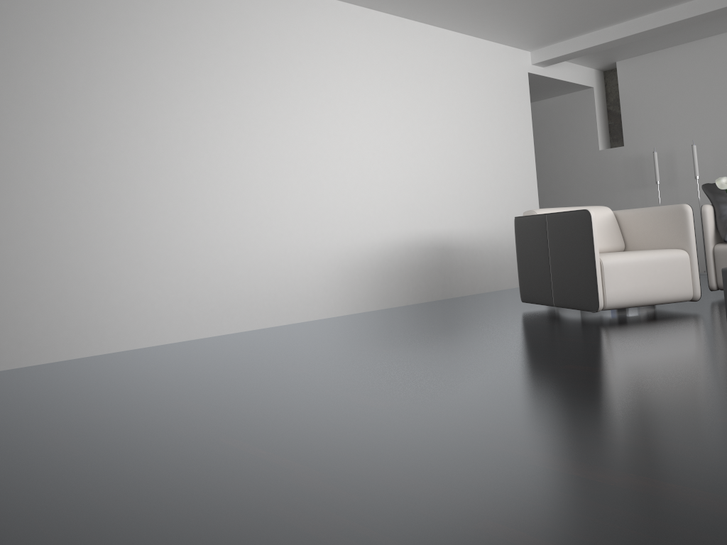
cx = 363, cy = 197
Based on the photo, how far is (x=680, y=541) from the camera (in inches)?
42.2

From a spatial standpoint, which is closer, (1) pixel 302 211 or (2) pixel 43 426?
(2) pixel 43 426

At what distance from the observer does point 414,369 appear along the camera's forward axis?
2.63 meters

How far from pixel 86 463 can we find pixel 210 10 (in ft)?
10.7

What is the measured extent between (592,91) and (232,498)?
7.30 m

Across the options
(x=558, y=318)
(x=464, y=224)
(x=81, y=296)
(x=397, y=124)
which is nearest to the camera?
(x=81, y=296)

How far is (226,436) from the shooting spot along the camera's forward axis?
184 cm

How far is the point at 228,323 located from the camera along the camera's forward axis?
4121mm

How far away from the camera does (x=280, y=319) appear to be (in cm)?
439

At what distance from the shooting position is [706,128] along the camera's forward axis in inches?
264

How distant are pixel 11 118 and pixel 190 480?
2647 mm

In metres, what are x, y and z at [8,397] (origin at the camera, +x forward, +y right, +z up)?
(2.57, -1.46, -0.82)

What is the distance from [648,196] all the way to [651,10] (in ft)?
7.61

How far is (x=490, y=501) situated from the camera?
4.20 ft

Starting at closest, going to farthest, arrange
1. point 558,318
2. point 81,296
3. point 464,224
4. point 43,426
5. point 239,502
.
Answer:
point 239,502, point 43,426, point 81,296, point 558,318, point 464,224

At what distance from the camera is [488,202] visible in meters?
6.07

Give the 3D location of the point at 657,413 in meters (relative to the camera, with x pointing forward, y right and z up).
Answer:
(1.80, 0.85, -0.62)

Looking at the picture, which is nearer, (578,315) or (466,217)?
(578,315)

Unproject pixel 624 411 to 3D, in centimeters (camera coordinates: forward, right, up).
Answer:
(184, 77, -63)

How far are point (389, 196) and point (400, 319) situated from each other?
124 centimetres

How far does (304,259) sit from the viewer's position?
4575 millimetres

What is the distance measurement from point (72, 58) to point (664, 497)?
3589 mm
